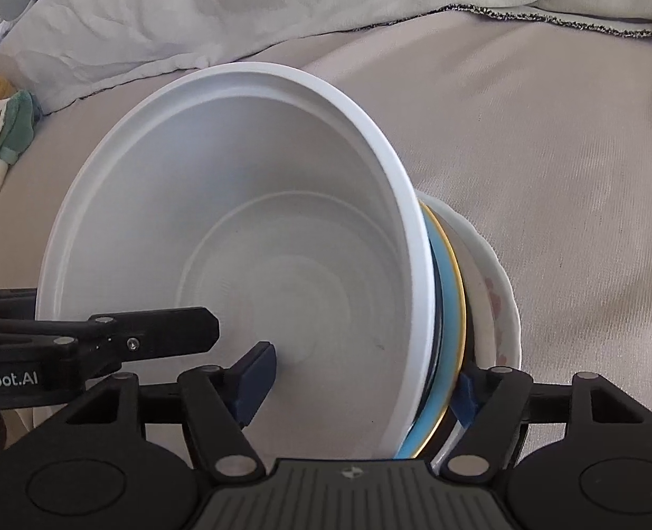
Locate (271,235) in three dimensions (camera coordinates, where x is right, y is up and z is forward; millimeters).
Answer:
(-20, 11, 146)

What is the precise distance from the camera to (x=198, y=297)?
0.513 ft

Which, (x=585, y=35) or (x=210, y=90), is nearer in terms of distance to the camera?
(x=210, y=90)

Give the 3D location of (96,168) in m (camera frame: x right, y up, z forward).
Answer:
(-0.082, 0.034, 0.120)

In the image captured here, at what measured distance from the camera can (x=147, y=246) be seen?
14.1 centimetres

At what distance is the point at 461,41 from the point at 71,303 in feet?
1.245

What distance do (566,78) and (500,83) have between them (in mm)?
60

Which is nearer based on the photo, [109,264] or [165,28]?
[109,264]

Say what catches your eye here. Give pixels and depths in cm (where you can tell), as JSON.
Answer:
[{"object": "white bowl", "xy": [253, 217], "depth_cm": 14.6}, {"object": "white flowered plate", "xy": [493, 291], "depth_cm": 15.2}, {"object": "blue plate", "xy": [447, 291]}]

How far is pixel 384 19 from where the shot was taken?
38.5cm

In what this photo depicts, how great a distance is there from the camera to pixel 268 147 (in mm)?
125

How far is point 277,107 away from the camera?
0.359 ft

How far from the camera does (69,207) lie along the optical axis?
0.123 metres

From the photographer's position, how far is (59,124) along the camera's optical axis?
2.245 feet

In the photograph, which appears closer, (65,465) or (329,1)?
(65,465)

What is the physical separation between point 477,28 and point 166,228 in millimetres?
365

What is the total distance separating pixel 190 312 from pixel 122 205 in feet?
0.154

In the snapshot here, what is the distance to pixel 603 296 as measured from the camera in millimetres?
173
